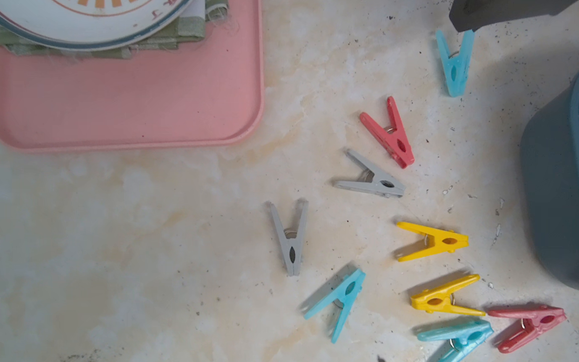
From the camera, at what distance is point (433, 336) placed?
19.0cm

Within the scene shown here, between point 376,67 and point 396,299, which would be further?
point 376,67

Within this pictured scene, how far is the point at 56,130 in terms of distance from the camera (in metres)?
0.258

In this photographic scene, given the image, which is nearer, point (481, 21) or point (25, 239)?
point (481, 21)

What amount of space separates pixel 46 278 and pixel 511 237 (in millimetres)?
374

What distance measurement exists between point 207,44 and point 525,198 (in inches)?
11.50

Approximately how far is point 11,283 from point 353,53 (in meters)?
0.329

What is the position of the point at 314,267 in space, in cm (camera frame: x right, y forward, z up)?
(2.1, 21.8, -6.5)

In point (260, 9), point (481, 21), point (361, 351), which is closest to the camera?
point (481, 21)

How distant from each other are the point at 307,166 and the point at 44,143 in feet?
0.712

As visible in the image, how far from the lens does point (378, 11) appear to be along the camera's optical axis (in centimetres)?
25.8

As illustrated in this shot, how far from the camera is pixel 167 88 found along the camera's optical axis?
257 mm

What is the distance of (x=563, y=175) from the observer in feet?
0.558

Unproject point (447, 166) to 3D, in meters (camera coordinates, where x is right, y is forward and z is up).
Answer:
(0.132, 0.226, 0.011)

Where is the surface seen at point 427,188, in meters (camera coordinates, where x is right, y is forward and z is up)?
(0.114, 0.224, -0.006)

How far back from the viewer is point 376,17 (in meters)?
0.257

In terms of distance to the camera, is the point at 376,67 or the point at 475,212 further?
the point at 376,67

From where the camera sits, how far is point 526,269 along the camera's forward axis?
0.204 meters

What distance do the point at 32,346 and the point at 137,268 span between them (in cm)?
9.6

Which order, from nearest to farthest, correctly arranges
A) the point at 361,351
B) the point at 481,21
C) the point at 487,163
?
the point at 481,21
the point at 361,351
the point at 487,163

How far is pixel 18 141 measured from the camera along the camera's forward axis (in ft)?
0.844

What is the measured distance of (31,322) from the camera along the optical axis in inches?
9.02

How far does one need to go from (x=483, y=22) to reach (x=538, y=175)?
11.0cm
